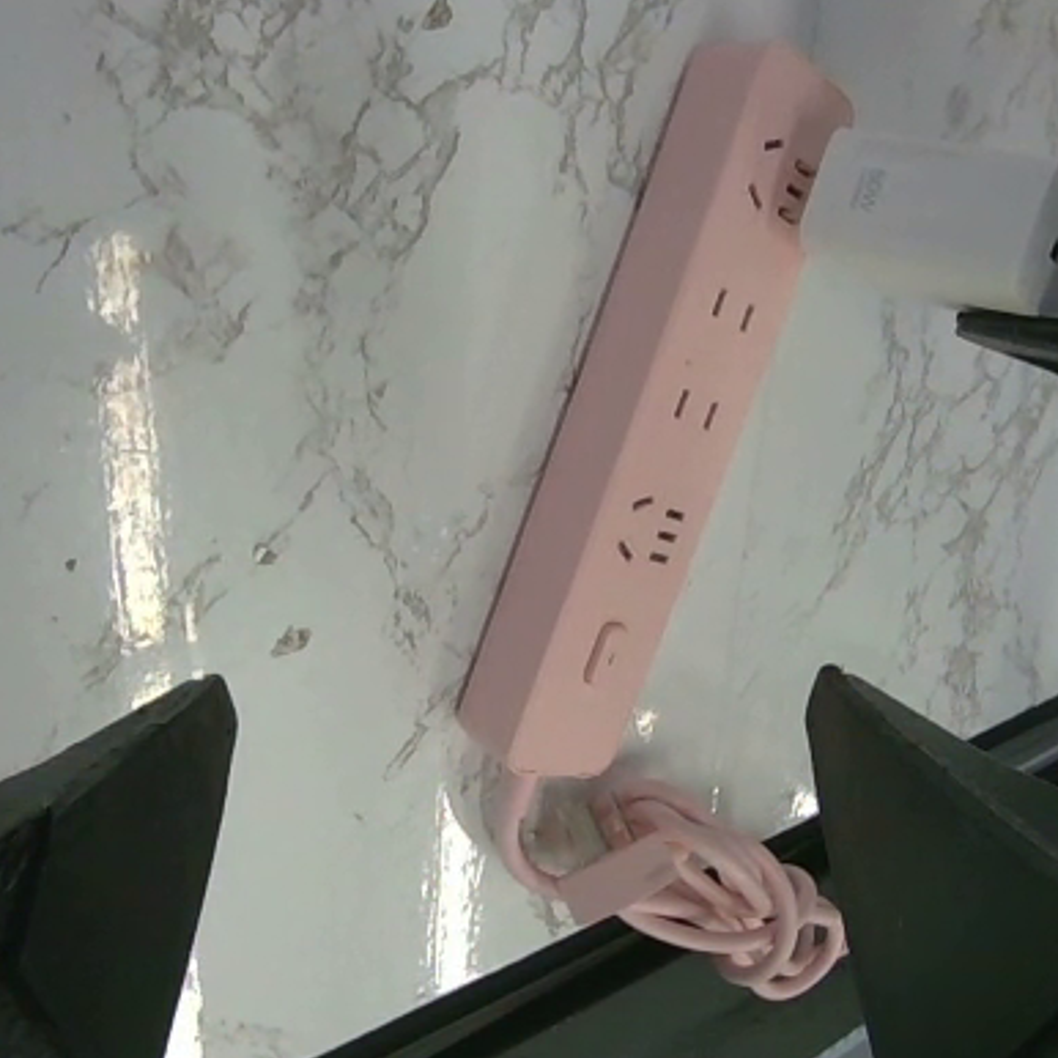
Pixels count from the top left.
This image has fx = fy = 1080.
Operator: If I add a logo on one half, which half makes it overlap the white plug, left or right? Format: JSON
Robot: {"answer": "right"}
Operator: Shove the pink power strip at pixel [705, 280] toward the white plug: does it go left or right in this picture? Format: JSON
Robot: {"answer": "right"}
